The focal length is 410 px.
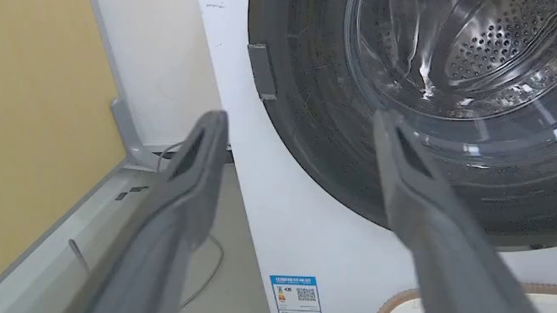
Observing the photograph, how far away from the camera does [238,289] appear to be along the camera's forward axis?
0.829m

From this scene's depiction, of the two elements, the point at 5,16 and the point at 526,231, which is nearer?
the point at 526,231

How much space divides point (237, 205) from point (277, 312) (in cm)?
40.5

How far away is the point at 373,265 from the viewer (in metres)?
0.577

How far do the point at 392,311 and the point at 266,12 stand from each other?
1.301 ft

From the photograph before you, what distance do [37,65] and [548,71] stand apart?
96.1cm

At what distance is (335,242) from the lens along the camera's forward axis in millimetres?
570

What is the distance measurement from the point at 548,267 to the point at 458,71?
11.01 inches

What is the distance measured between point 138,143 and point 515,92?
3.373ft

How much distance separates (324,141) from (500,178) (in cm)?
20.5

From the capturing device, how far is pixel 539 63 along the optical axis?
43.7 cm

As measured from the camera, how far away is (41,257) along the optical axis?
964mm

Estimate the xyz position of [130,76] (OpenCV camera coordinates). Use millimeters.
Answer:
(-412, -223, 1156)

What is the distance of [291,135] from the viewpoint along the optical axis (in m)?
0.460

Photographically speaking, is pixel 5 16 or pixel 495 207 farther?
pixel 5 16

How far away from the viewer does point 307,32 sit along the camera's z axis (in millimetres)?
409

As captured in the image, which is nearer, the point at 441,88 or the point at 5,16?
the point at 441,88

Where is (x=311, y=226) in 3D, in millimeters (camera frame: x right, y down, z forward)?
(43, 92, 564)

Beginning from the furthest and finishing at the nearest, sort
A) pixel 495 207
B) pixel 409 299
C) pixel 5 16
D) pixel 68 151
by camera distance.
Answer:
pixel 68 151 > pixel 5 16 > pixel 409 299 > pixel 495 207

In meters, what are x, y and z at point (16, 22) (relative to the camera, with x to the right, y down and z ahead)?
(-0.540, -0.276, 0.847)

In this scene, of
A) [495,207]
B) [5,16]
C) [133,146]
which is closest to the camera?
[495,207]

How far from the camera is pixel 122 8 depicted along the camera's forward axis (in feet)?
3.454

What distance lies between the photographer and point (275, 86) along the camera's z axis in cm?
43.0
